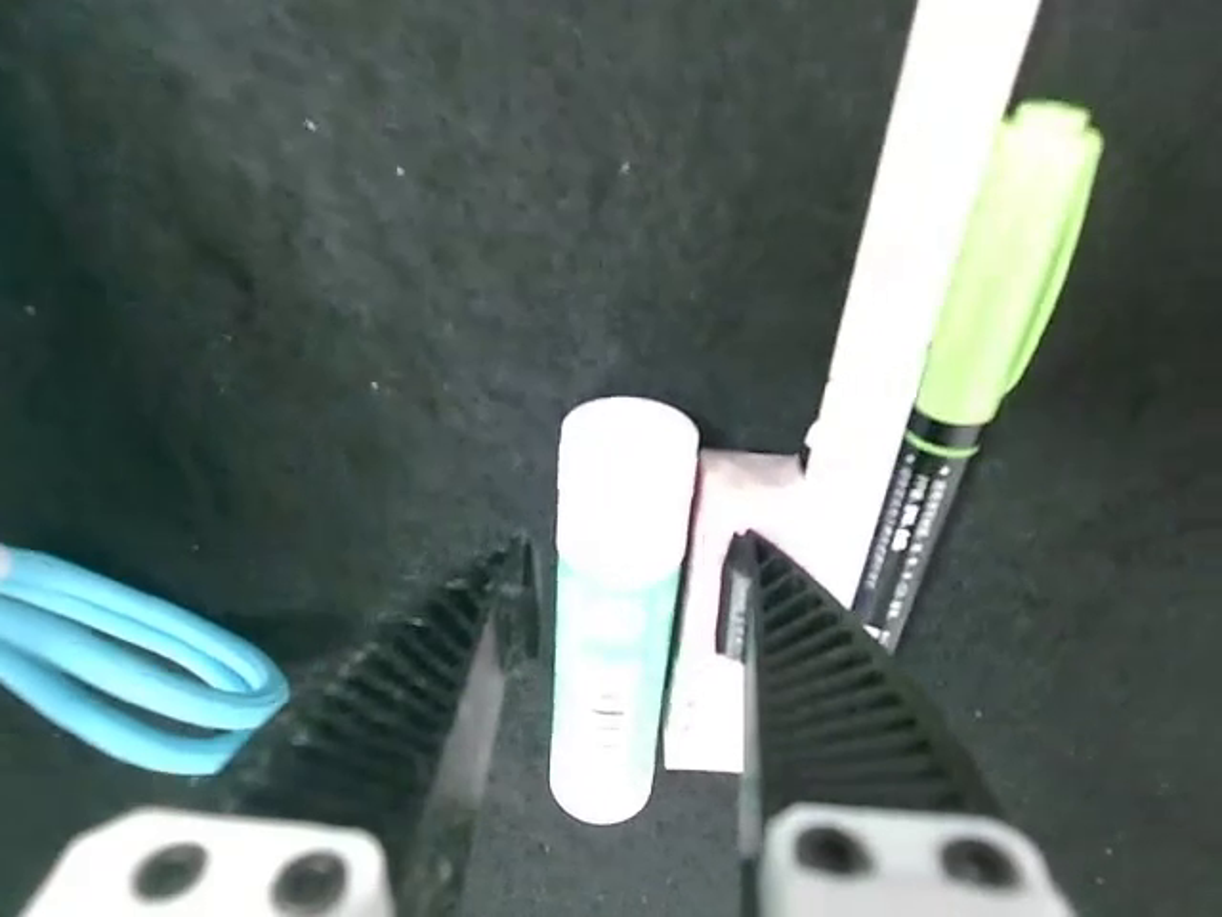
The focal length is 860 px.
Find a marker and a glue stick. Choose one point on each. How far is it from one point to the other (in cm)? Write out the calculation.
Marker: pixel (984, 365), depth ≈ 11.8 cm
Glue stick: pixel (615, 612), depth ≈ 13.7 cm
Difference across the image ≈ 6.2 cm
Depth difference = 13.7 − 11.8 = 1.9 cm
Straight-line distance = √(difference across the image² + depth difference²) = √(6.2² + 1.9²) = 6.5 cm
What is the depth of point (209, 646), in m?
0.161
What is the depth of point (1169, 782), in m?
0.177
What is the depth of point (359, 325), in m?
0.130
